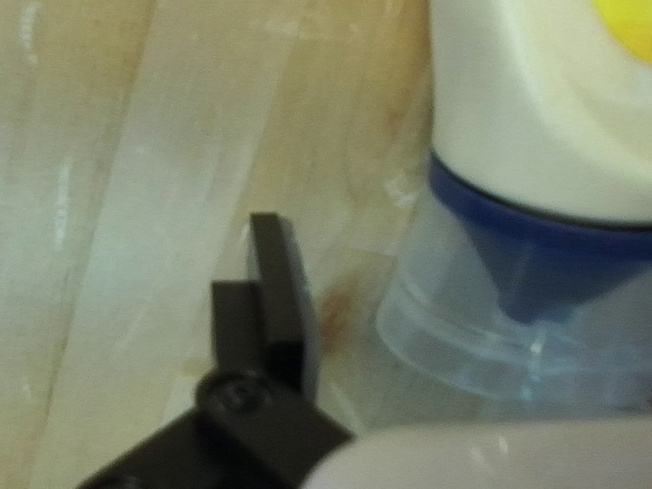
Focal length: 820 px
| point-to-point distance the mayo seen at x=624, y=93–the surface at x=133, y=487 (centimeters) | 9.9 |
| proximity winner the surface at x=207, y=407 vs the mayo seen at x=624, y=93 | surface at x=207, y=407 |
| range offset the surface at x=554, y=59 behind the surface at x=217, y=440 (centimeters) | 3.8 |
